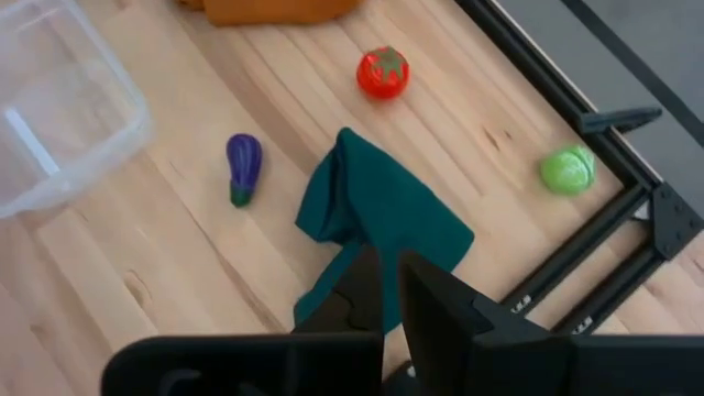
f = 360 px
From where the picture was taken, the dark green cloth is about 13 in away.
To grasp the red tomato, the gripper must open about 2 in.
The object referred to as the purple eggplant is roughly 3 in long.
